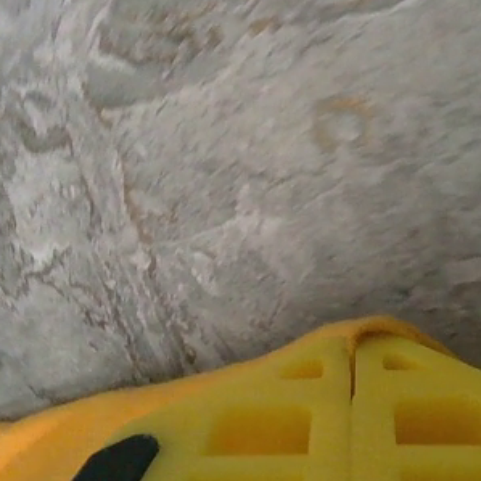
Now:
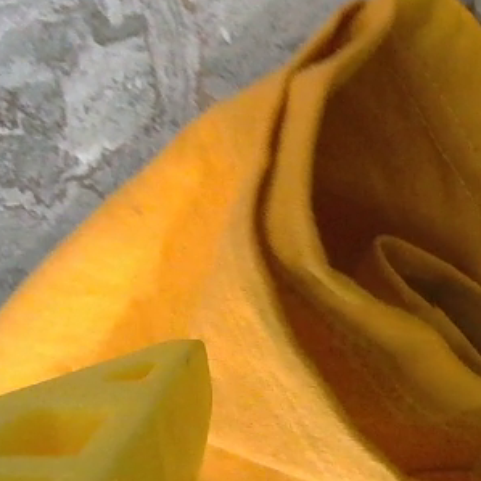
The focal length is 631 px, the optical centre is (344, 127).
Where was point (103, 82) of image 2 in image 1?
[41, 188]
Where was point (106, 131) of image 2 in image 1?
[53, 233]
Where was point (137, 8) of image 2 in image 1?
[58, 121]
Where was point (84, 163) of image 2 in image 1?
[39, 261]
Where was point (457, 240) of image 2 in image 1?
hidden
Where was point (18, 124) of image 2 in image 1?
out of view
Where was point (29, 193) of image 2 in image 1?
out of view
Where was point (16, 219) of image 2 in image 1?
out of view
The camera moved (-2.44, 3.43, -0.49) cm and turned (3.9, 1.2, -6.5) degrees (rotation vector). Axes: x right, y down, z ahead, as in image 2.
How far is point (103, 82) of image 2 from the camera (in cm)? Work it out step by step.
In image 1: (41, 188)
Lens distortion: small
With the camera's turn undone = (41, 188) rotated by (-3.9, -1.2, 6.5) degrees = (15, 196)
Disparity in y = 196 - 82 = 114 px
Pixels from centre = 196 - 127 = 69 px
Depth = (focal length * move down - pixels from centre * move ahead) / disparity = (631 * 3.43 - 69 * (-0.49)) / 114 = (2164.33 - (-33.81)) / 114 = 2198.14 / 114 = 19.3 cm
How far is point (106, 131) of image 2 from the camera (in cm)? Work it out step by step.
In image 1: (53, 233)
Lens distortion: small
With the camera's turn undone = (53, 233) rotated by (-3.9, -1.2, 6.5) degrees = (20, 244)
Disparity in y = 244 - 131 = 113 px
Pixels from centre = 244 - 127 = 117 px
Depth = (focal length * move down - pixels from centre * move ahead) / disparity = (631 * 3.43 - 117 * (-0.49)) / 113 = (2164.33 - (-57.33)) / 113 = 2221.66 / 113 = 19.7 cm
